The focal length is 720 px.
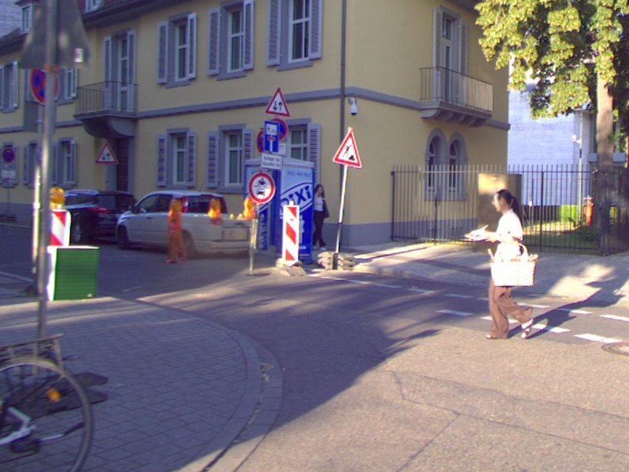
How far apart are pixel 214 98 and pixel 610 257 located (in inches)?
529

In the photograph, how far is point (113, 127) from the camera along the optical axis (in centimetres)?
2722

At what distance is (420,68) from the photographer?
71.1ft

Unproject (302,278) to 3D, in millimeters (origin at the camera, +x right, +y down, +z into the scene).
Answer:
(-184, 719, 13114)

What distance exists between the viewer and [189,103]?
24591mm

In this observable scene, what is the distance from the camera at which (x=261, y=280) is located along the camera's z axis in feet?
41.5

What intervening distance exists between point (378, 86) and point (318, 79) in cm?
167

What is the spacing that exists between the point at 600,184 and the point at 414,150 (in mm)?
5524

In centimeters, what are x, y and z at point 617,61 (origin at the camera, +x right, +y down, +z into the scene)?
(984, -544, 2240)

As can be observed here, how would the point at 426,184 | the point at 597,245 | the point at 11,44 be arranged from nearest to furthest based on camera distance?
the point at 597,245 → the point at 426,184 → the point at 11,44

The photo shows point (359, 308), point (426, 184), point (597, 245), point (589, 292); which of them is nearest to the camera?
point (359, 308)

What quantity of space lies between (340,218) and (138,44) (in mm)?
12381

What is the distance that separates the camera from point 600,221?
1989 cm

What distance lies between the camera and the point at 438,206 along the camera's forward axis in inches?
778

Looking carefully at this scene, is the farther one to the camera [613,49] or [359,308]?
[613,49]

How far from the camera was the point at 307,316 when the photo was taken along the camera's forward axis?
30.0ft

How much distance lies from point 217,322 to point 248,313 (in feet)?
3.71

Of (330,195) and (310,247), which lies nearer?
(310,247)

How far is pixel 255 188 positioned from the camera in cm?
1420

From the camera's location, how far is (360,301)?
1020cm

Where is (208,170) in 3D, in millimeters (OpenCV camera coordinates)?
(-3375, -2061, 23857)

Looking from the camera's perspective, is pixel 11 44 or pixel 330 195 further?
pixel 11 44

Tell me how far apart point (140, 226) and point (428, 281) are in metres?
8.65
